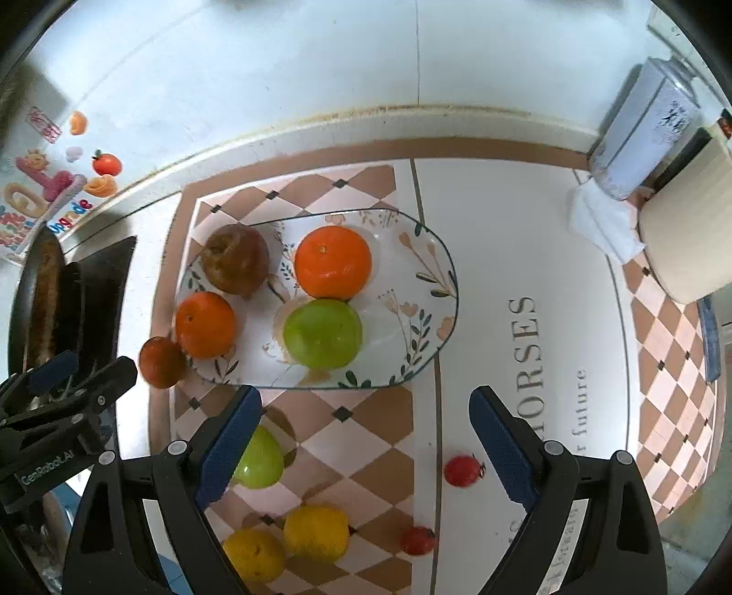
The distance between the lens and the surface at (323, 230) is 223 mm.
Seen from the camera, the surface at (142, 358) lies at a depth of 228 mm.
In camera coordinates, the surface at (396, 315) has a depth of 245 mm.
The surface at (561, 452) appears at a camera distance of 62 mm.
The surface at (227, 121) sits 256 mm from the camera.
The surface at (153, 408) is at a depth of 263 mm.
